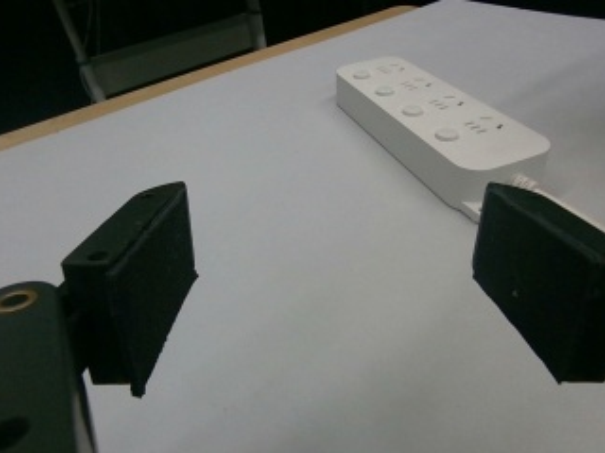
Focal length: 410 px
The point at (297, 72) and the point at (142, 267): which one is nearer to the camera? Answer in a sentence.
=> That would be the point at (142, 267).
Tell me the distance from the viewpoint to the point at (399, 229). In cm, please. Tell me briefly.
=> About 25.9 cm.
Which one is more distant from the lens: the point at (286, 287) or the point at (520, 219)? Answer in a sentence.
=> The point at (286, 287) is farther.
